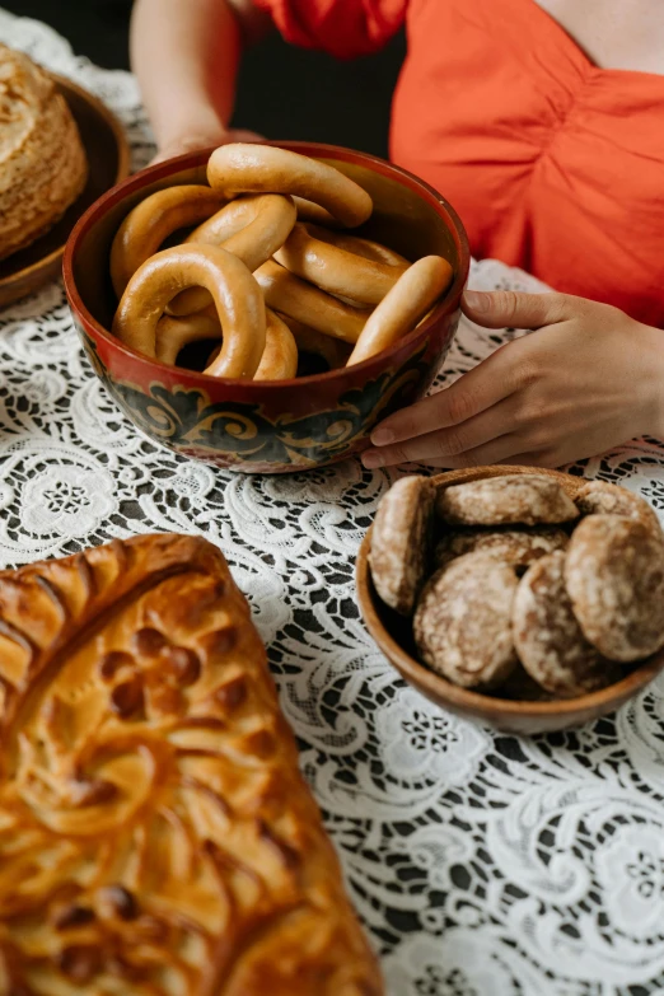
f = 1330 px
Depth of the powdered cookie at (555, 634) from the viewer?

Maybe 611 millimetres.

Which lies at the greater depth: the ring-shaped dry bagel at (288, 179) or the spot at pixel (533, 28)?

The spot at pixel (533, 28) is the farther one.

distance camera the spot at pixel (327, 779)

That's 654 millimetres.

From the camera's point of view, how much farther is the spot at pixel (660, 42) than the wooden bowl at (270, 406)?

Approximately 230 millimetres.

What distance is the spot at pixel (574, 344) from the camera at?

797 millimetres from the camera.

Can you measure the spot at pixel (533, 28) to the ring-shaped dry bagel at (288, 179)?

Just about 293 millimetres.

